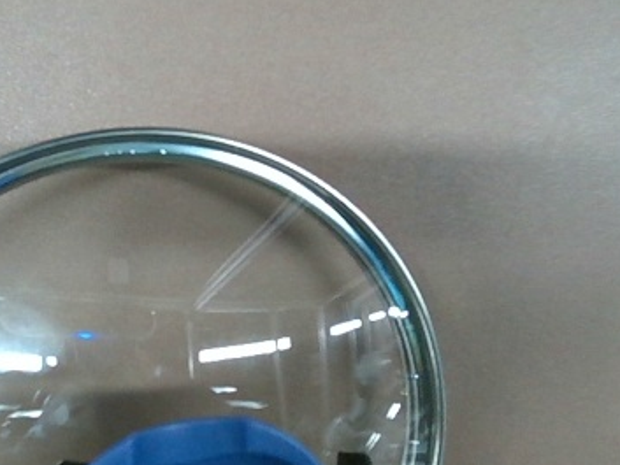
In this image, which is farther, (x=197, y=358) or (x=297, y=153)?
(x=297, y=153)

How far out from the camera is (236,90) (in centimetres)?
20.5

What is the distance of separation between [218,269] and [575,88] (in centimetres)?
13.3

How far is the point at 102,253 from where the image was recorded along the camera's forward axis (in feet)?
0.58

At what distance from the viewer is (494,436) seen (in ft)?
0.78

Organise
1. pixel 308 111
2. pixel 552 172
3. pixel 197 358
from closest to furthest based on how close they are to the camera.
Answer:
pixel 197 358
pixel 308 111
pixel 552 172

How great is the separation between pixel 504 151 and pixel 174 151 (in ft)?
0.37

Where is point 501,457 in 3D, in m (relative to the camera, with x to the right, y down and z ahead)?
(0.066, 0.079, 0.240)

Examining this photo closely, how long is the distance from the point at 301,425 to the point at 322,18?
12.1cm

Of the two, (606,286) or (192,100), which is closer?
(192,100)

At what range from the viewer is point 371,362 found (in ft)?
0.63

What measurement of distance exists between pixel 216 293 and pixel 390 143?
76 mm

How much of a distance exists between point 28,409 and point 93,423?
0.69 inches

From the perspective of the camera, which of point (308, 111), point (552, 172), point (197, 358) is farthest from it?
point (552, 172)

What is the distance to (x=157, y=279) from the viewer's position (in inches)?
7.07

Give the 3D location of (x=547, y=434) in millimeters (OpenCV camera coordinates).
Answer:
(83, 71, 243)

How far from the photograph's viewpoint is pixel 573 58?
229 mm

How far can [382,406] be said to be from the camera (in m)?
0.19

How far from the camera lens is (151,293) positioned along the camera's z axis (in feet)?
0.59

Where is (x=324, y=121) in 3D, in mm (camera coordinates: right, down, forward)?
(4, -34, 212)

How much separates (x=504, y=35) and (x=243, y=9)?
84 millimetres

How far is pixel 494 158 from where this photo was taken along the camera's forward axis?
0.23 meters

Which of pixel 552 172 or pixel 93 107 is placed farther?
pixel 552 172
